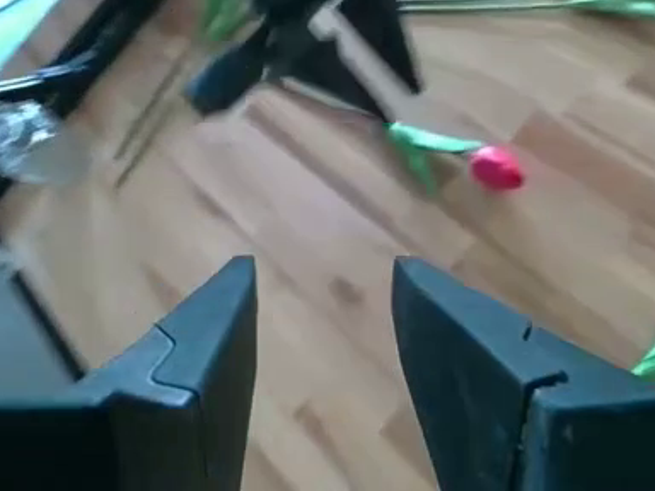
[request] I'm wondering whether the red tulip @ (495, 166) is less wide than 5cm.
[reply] Yes
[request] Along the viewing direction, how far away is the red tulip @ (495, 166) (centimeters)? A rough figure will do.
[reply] The red tulip @ (495, 166) appears at a camera distance of 46cm.
